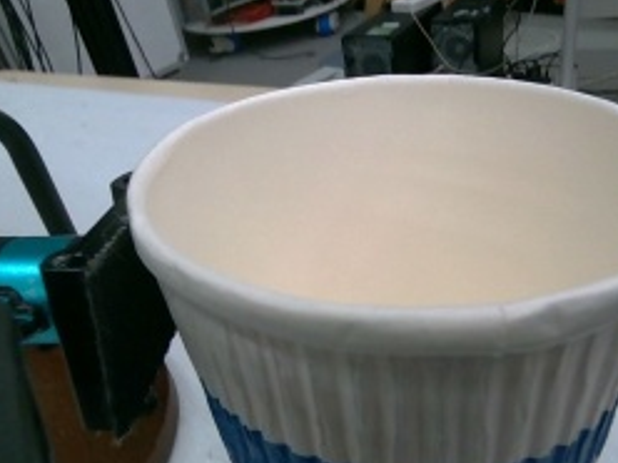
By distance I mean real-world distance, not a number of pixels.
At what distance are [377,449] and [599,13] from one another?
71.81 inches

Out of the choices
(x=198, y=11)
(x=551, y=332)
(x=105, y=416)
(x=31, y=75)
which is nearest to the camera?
(x=551, y=332)

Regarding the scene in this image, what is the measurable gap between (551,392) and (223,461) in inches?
5.77

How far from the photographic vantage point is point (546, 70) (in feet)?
6.260

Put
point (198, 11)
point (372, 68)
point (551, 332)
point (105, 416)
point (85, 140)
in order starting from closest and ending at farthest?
point (551, 332), point (105, 416), point (85, 140), point (372, 68), point (198, 11)

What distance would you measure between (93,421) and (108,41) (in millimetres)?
1513

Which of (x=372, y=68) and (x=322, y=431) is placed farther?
(x=372, y=68)

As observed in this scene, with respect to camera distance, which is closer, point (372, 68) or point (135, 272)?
point (135, 272)

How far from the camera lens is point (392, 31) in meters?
1.535

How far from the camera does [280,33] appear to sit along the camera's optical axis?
3.078 meters

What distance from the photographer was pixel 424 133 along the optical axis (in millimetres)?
103

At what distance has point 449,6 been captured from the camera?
67.89 inches

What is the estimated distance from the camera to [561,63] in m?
1.600

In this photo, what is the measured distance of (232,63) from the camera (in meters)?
2.766

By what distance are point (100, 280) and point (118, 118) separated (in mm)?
423

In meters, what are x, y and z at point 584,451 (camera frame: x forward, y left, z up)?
(0.068, -0.036, -0.029)

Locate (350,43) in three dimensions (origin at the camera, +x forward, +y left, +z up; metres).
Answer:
(1.577, -0.123, 0.553)

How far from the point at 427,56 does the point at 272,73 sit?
104.4 cm

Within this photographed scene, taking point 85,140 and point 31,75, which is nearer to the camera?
point 85,140

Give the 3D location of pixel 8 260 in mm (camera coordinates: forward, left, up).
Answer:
(83, 44, -4)

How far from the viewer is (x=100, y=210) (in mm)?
337

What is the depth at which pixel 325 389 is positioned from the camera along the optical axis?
2.25 inches

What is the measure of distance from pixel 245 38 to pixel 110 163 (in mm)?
2903
